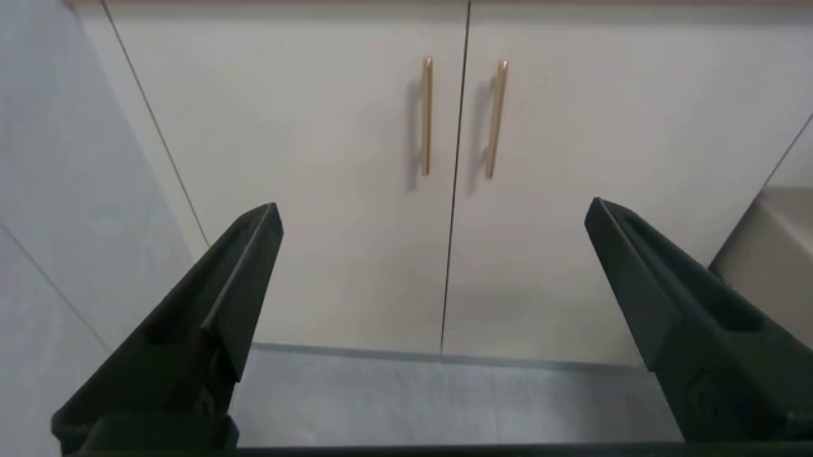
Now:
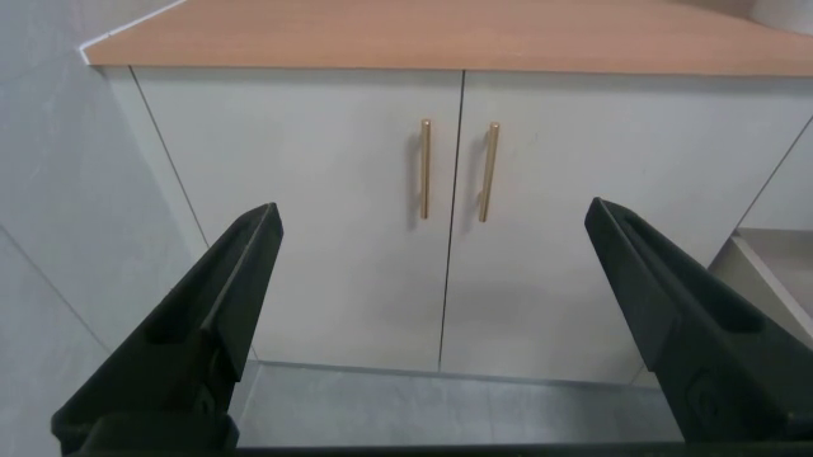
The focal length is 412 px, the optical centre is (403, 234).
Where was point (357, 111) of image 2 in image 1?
[352, 52]
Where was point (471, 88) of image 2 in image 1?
[478, 22]
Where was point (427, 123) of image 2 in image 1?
[429, 63]
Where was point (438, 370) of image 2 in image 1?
[440, 352]
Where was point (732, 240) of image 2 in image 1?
[758, 204]
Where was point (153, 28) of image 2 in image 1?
out of view
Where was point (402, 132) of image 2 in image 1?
[401, 77]
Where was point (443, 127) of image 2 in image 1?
[447, 70]
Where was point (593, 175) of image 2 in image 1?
[610, 126]
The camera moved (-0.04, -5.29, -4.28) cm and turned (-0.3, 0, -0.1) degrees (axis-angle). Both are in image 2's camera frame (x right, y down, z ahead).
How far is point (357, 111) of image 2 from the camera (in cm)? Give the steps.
Match in image 1: (352, 52)
Lens distortion: small
With the camera's turn undone = (352, 52) rotated by (0.3, 0, 0.1) degrees = (352, 49)
Disparity in y = 49 - 111 = -62 px
Pixels from centre = 49 - 234 = -185 px
Depth = (focal length * move down - pixels from centre * move ahead) / disparity = (412 * (-5.29) - (-185) * (-4.28)) / (-62) = (-2179.48 - 791.8) / (-62) = -2971.28 / (-62) = 47.9 cm
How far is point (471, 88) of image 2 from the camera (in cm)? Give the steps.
Match in image 1: (478, 22)
Lens distortion: small
With the camera's turn undone = (478, 22) rotated by (0.3, 0, 0.1) degrees = (479, 19)
Disparity in y = 19 - 88 = -69 px
Pixels from centre = 19 - 234 = -215 px
Depth = (focal length * move down - pixels from centre * move ahead) / disparity = (412 * (-5.29) - (-215) * (-4.28)) / (-69) = (-2179.48 - 920.2) / (-69) = -3099.68 / (-69) = 44.9 cm
